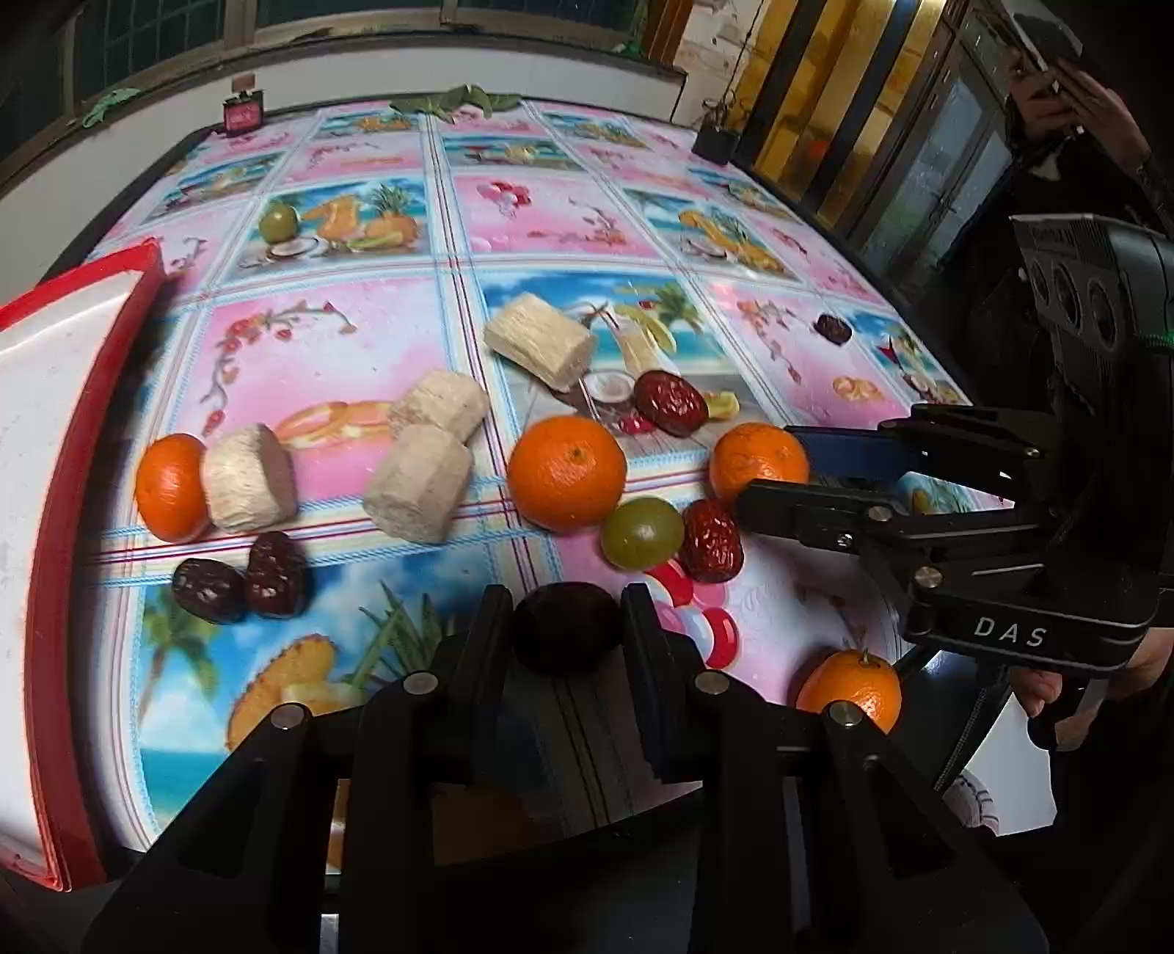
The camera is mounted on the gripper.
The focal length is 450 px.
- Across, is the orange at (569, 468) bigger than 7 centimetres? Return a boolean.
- false
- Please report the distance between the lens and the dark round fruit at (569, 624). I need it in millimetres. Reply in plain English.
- The estimated depth of the dark round fruit at (569, 624) from the camera is 110 millimetres.
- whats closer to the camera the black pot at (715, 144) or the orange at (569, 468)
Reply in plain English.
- Of the black pot at (715, 144) and the orange at (569, 468), nearest the camera position is the orange.
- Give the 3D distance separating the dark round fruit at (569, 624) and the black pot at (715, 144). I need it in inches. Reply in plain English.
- The distance separating the dark round fruit at (569, 624) and the black pot at (715, 144) is roughly 26.7 inches.
